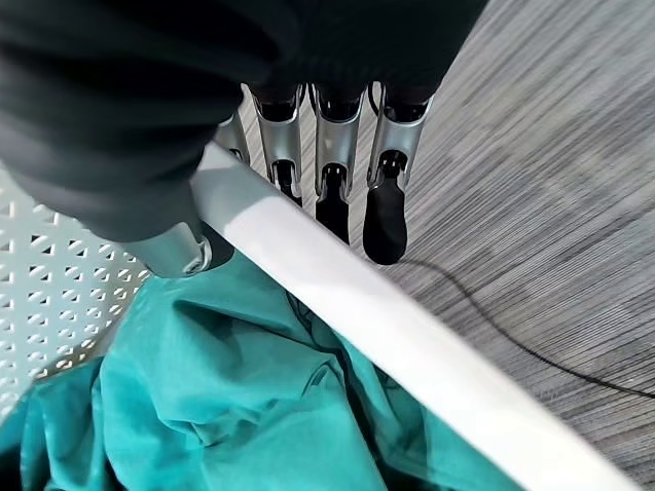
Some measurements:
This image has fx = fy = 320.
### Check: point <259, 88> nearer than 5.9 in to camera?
yes

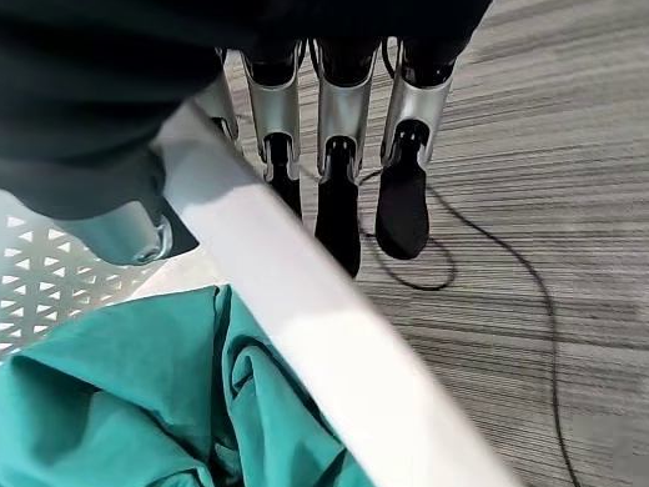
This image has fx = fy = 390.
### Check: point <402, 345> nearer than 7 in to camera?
yes

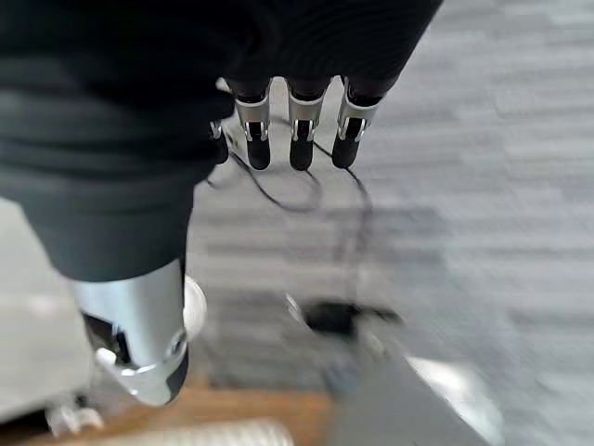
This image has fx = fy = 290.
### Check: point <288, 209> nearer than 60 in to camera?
yes

